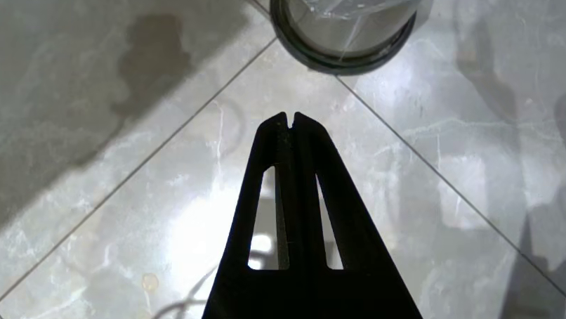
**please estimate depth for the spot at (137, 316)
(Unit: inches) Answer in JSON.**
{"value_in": 25.4}

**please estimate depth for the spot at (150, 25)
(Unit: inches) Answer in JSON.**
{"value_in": 28.2}

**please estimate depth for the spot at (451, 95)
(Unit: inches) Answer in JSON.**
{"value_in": 28.7}

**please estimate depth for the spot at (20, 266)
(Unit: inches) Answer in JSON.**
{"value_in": 25.2}

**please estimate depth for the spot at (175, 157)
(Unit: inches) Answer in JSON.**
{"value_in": 27.0}

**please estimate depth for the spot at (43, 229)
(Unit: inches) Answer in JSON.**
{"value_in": 25.6}

